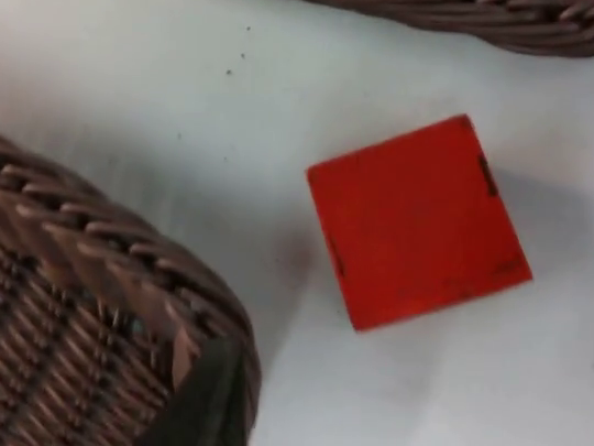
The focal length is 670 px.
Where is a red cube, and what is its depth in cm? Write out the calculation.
Position in the image: (420, 236)
Opposite edges: (330, 254), (499, 196)
Apparent size = sqrt((499 - 330)^2 + (254 - 196)^2) = 179 px
True size ≈ 4.8 cm
Depth = focal length * true size / apparent size = 670 * 4.8 / 179 = 18.0 cm
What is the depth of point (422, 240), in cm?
18.4
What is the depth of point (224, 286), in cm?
17.8
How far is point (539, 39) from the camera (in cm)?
17.6
